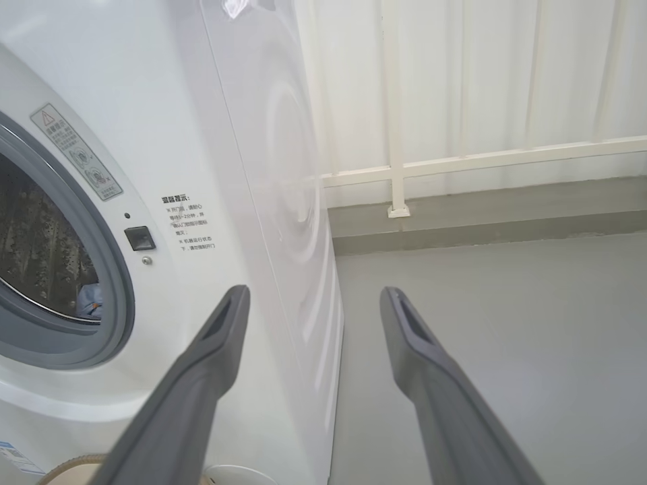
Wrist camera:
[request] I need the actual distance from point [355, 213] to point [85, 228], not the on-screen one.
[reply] 1095 mm
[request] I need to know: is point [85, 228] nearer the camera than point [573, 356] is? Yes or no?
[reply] yes
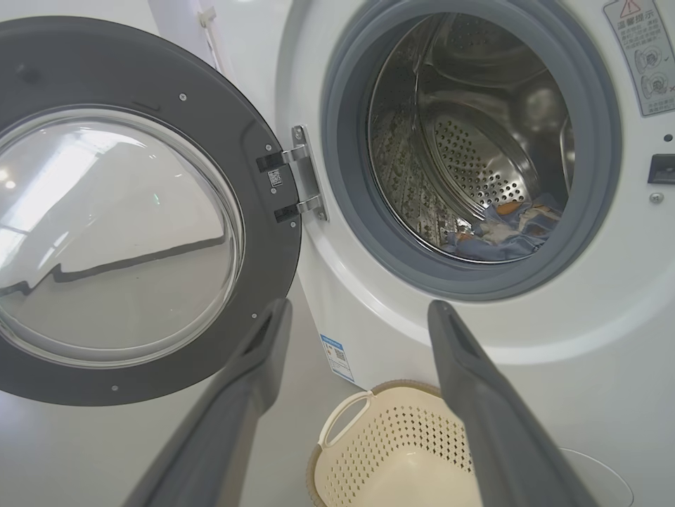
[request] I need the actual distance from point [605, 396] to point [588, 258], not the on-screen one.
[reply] 151 mm
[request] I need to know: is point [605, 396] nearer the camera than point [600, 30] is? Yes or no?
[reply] no
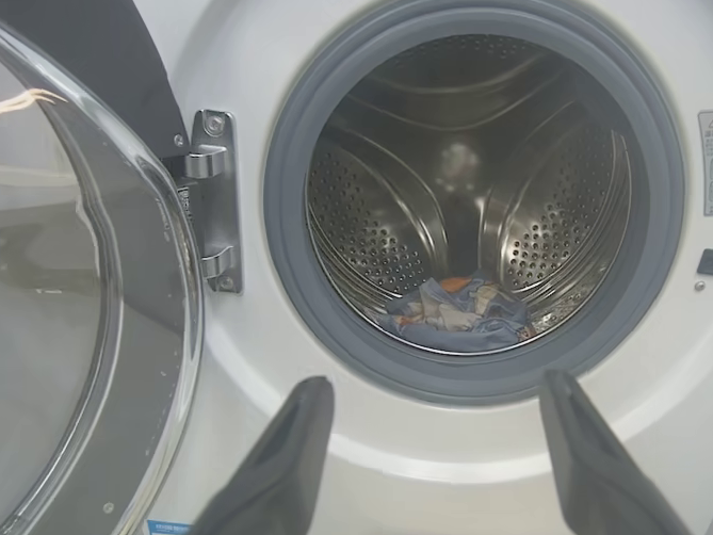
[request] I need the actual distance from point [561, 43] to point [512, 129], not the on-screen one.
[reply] 363 mm
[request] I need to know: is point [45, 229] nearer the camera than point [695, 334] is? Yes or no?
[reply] yes
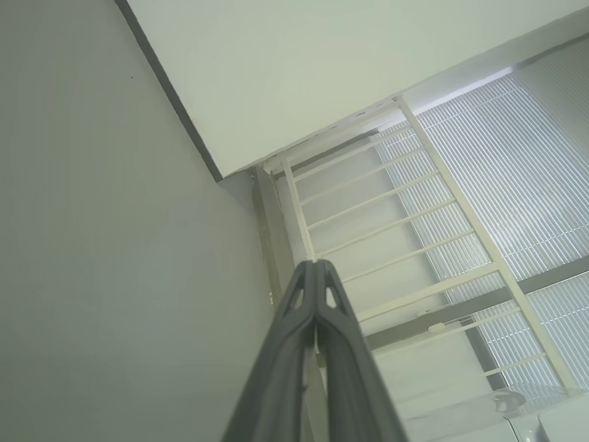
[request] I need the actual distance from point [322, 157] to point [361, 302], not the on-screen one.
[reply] 885 mm
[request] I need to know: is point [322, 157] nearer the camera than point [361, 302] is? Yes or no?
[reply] no
